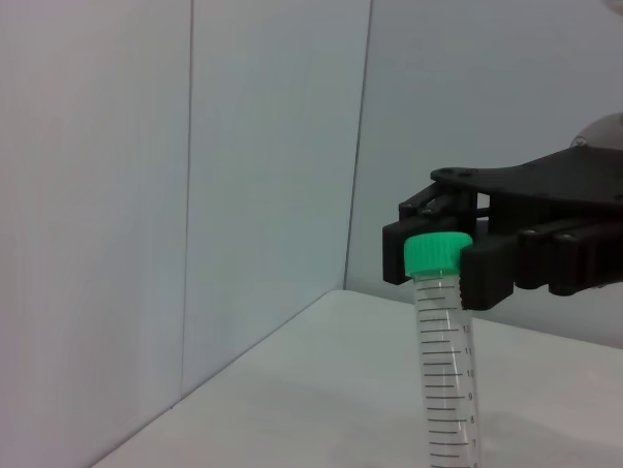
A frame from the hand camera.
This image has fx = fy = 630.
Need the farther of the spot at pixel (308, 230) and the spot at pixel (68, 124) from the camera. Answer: spot at pixel (308, 230)
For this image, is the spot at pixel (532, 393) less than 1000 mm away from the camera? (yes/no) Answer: yes
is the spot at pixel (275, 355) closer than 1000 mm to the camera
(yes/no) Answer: yes
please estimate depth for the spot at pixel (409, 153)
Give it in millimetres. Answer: 812
